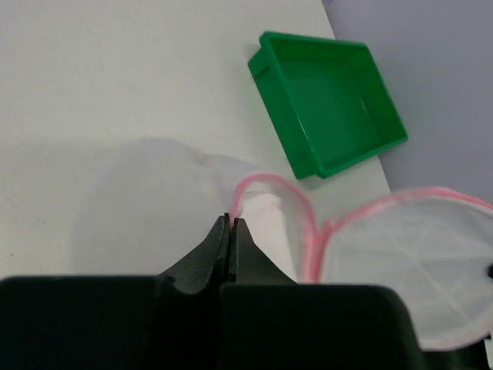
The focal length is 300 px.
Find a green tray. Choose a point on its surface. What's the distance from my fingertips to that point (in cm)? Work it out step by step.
Where the fingertips would meet: pixel (233, 222), depth ≈ 14.9 cm
Green tray: pixel (331, 108), depth ≈ 63.3 cm
Forward = object depth − fingertip depth = 63.3 − 14.9 = 48.4 cm
Right of the fingertips ≈ 18.7 cm
Down from the fingertips ≈ -18.3 cm
Straight-line distance = √(forward² + right² + down²) = √(48.4² + 18.7² + (-18.3)²) = 55.0 cm
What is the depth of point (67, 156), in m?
0.300
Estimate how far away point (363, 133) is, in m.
0.684
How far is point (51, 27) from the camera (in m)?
0.328
